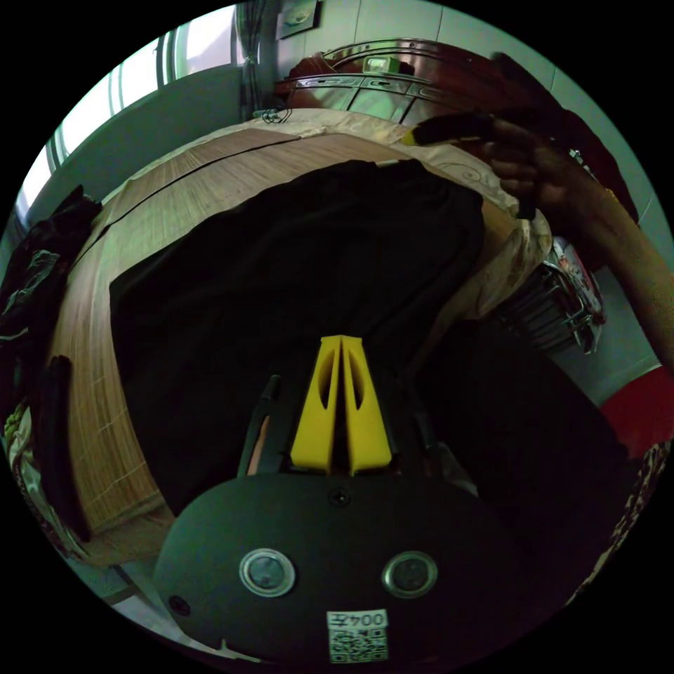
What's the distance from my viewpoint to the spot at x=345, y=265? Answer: 10.1 in.
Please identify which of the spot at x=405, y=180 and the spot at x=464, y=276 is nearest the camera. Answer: The spot at x=464, y=276 is nearer the lens.
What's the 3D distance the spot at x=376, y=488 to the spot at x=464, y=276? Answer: Just about 13.0 in.
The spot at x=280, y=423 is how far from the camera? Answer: Depth: 2.8 in.
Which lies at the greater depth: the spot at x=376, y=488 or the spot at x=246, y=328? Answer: The spot at x=246, y=328 sits farther back.
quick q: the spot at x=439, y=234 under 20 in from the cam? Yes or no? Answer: Yes
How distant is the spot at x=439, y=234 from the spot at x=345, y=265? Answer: Estimated: 7.6 in.
